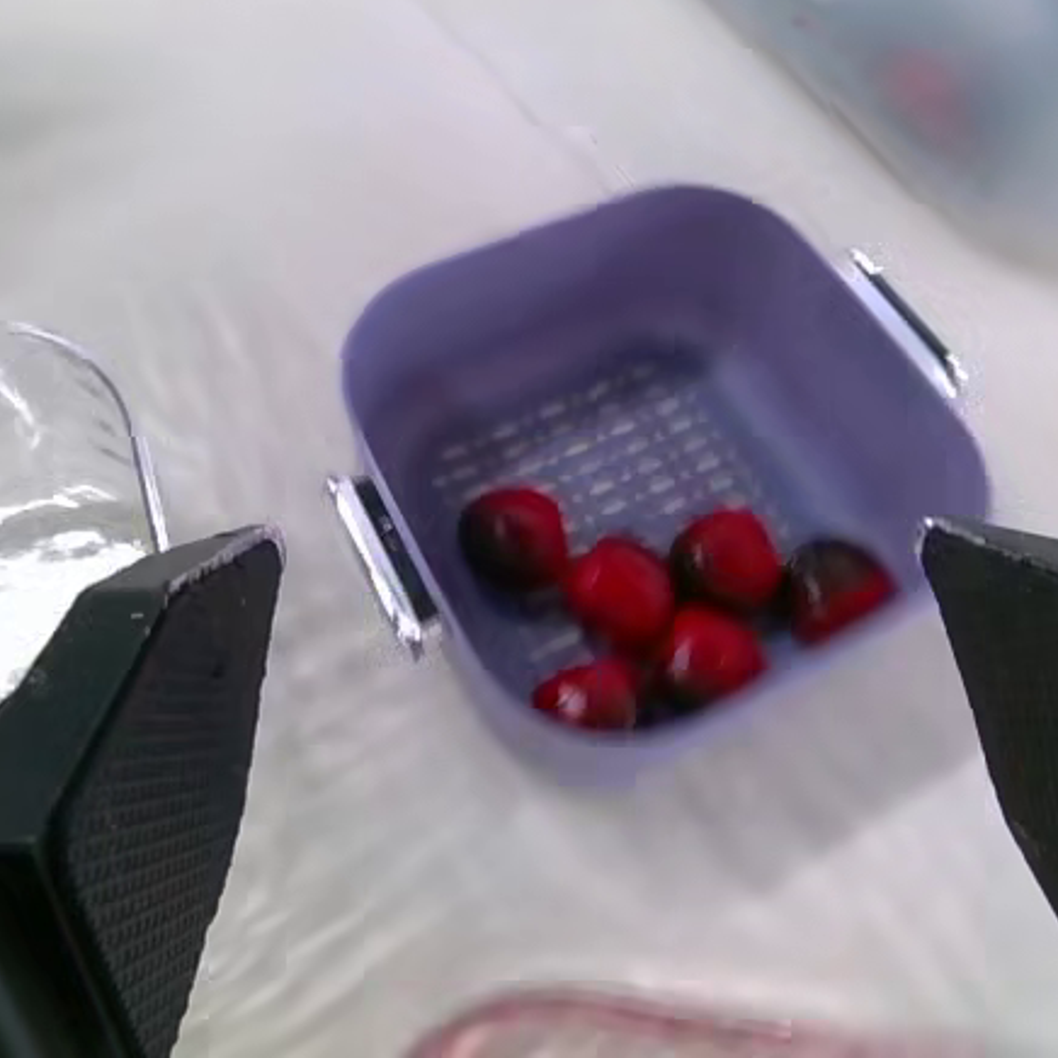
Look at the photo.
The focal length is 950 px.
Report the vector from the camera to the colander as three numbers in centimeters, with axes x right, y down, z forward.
(5.4, -6.4, 31.6)
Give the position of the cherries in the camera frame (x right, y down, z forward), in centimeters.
(3.5, 3.4, 26.4)
